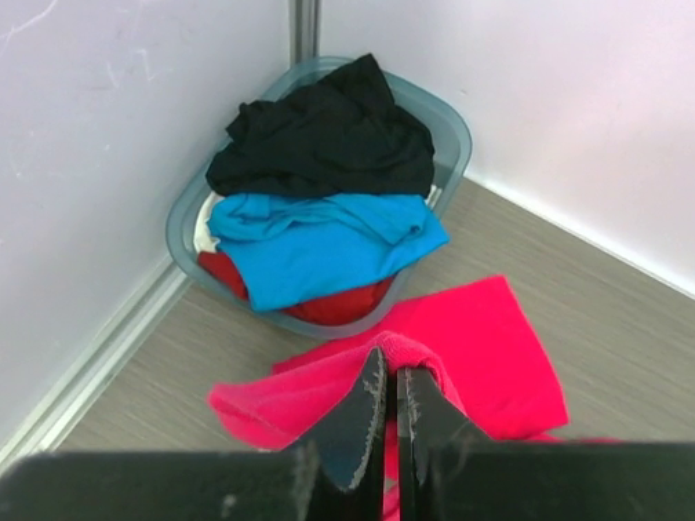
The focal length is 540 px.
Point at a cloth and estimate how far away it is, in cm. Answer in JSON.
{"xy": [335, 137], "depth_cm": 59.9}
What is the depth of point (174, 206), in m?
0.560
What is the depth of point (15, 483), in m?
0.033
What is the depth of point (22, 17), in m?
0.341
